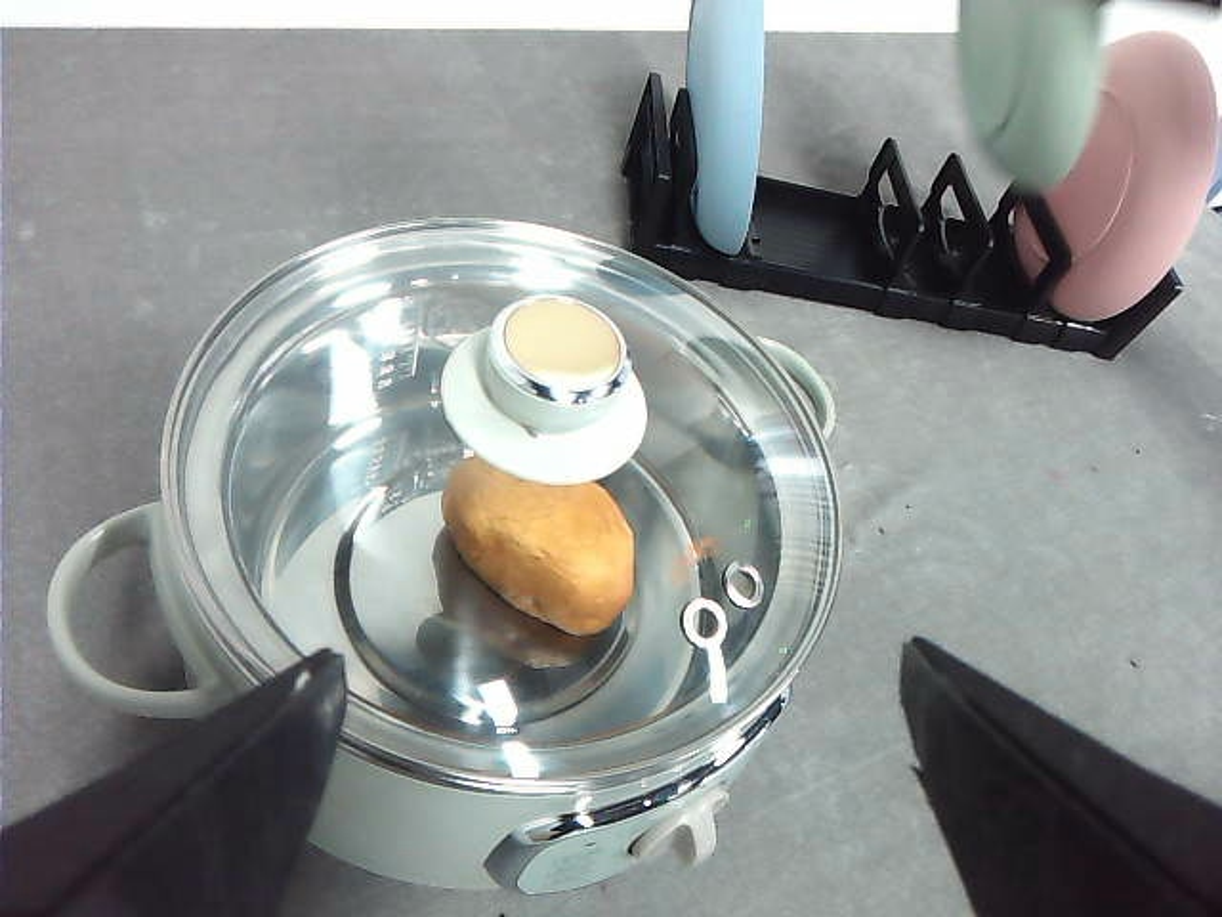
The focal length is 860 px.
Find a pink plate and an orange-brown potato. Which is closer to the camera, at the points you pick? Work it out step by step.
Pink plate: at (1127, 172), depth: about 57.2 cm
Orange-brown potato: at (539, 545), depth: about 34.7 cm
Depths: 34.7 < 57.2
Closer to the camera: orange-brown potato
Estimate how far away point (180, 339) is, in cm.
48.1
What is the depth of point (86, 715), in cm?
36.1
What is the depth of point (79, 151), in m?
0.546
